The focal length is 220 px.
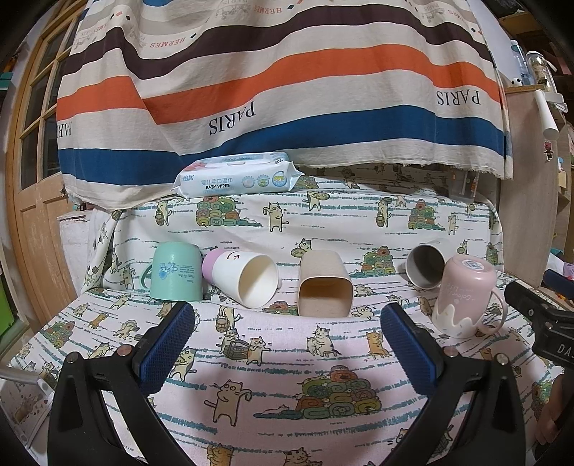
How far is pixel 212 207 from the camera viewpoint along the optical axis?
1.134 ft

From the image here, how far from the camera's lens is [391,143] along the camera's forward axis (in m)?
0.335

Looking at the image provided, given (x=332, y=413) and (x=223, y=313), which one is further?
(x=223, y=313)

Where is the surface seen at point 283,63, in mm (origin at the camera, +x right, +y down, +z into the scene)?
(-5, -337, 324)

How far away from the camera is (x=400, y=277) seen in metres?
0.377

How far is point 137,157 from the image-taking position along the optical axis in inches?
12.02

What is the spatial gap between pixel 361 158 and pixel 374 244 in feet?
0.549

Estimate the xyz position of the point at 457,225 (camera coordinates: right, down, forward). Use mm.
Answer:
(392, -32, 391)

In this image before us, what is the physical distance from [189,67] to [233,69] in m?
0.090

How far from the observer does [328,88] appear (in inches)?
13.14

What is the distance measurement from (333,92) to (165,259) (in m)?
0.406

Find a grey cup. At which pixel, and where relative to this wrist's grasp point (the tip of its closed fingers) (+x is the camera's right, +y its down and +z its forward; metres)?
(425, 265), offset (0.279, 0.017, 0.246)

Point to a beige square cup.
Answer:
(325, 285)

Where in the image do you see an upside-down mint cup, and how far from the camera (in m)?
(176, 271), 0.291 m

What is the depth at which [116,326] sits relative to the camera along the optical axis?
226mm

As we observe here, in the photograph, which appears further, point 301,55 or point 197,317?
point 301,55

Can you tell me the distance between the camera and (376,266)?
400 mm

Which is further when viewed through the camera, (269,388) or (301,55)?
(301,55)

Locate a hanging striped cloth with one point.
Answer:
[280,90]

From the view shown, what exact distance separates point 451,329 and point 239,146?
481 mm

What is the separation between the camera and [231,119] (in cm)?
39.3
